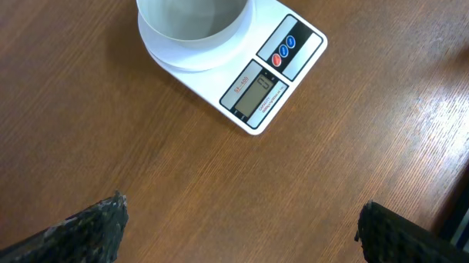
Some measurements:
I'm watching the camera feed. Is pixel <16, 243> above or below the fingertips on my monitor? In the photo, pixel <16, 243> is below the fingertips.
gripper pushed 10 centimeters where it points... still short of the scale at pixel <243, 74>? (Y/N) Y
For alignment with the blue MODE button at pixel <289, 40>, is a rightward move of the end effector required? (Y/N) Y
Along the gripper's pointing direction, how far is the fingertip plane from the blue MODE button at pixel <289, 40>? I'd say 250 millimeters.
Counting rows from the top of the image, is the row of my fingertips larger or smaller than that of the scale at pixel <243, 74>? The row number is larger for the fingertips.
